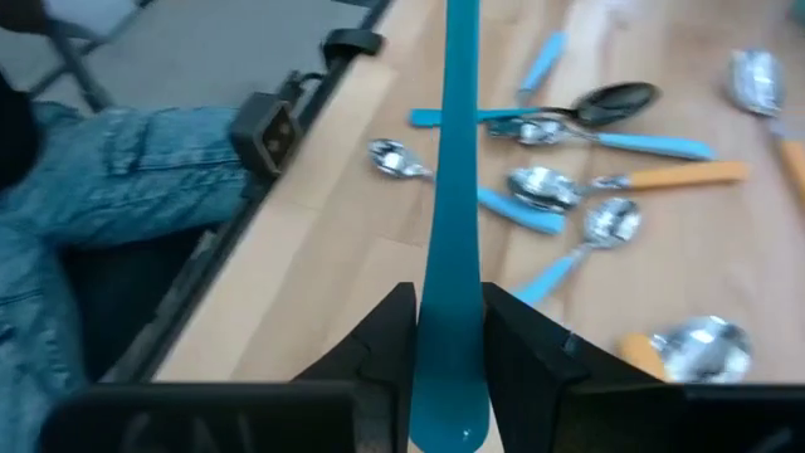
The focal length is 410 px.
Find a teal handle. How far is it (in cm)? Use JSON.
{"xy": [672, 146], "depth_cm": 31.7}
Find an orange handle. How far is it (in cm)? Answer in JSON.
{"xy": [708, 171], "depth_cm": 30.8}
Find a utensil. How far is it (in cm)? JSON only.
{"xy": [613, 219], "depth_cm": 28.6}
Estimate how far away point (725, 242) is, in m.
0.28
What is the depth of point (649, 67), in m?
0.38
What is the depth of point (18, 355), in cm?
47.2
